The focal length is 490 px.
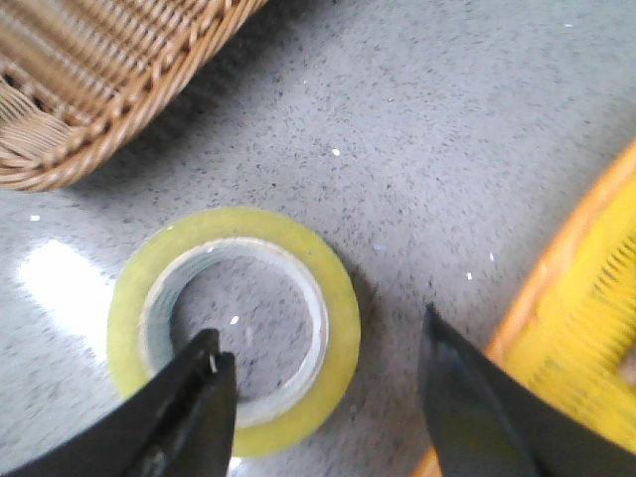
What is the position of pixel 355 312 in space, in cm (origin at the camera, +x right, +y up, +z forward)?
(1.8, -3.9, 22.1)

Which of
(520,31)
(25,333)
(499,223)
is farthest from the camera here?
(520,31)

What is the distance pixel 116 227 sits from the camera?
0.864ft

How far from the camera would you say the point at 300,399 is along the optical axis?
212mm

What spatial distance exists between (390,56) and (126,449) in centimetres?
27.5

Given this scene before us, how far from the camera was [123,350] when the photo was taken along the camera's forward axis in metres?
0.209

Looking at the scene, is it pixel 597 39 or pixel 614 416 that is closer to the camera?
pixel 614 416

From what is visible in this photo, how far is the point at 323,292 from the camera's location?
221mm

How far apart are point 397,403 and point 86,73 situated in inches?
9.45

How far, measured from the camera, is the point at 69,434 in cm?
24.3

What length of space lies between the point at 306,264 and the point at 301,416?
0.065 metres

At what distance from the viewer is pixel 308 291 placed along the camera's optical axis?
0.748 feet

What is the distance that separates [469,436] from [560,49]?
29.6 cm

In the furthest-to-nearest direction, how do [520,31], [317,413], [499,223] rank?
[520,31] > [499,223] > [317,413]

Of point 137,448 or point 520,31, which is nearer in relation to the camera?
point 137,448

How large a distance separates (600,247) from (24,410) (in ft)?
0.969

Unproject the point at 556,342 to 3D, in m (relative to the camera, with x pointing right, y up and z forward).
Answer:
(0.131, -0.062, 0.266)

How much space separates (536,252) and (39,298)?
0.890ft

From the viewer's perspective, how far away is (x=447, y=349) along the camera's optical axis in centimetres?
9.9

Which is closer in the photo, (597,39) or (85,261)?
(85,261)

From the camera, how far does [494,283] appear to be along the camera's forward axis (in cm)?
27.8

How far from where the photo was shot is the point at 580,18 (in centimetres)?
31.5

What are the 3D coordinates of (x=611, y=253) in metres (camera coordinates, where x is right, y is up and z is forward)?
(0.156, -0.014, 0.260)
